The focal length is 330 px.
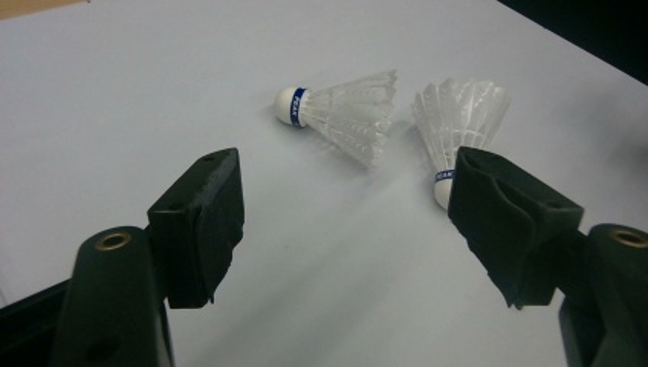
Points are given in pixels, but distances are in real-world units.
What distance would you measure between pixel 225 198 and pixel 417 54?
299 millimetres

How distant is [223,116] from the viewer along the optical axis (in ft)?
0.775

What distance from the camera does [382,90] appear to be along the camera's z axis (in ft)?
0.630

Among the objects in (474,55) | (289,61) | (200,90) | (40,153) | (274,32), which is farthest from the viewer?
(474,55)

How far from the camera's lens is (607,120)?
1.058ft

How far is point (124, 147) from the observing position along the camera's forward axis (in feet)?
0.680

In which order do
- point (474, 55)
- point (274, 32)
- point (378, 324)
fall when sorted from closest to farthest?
point (378, 324), point (274, 32), point (474, 55)

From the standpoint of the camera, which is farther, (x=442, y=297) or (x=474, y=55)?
(x=474, y=55)

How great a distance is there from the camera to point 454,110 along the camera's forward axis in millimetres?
212

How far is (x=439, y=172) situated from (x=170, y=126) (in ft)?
0.597

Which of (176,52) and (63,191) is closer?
(63,191)

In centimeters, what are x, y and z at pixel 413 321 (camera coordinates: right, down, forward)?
(4.8, 7.4, 17.8)

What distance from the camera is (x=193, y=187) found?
0.080 m

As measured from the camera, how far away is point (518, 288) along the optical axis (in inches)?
3.04

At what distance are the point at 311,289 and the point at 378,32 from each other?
0.895 feet

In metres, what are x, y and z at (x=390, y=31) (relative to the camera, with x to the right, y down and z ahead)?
(0.069, -0.159, 0.345)

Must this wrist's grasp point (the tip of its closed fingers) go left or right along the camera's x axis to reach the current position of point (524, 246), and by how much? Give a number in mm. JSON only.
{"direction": "right", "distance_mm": 40}

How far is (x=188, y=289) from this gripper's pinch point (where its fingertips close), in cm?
5.6

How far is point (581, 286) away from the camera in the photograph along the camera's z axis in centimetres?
6.6

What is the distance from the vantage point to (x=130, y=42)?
10.37 inches

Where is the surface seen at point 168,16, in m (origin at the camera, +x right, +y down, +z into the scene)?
(-0.138, -0.149, 0.292)

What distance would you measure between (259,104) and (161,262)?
19.2cm

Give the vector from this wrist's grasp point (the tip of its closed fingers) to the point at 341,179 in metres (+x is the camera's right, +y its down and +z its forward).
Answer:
(0.007, 0.002, 0.115)

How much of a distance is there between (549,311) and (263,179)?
190mm

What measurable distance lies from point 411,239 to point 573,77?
12.04 inches

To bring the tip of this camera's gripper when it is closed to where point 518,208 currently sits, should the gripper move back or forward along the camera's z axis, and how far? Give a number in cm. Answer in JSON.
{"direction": "back", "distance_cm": 3.2}

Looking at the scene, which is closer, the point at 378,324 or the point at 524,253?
the point at 524,253
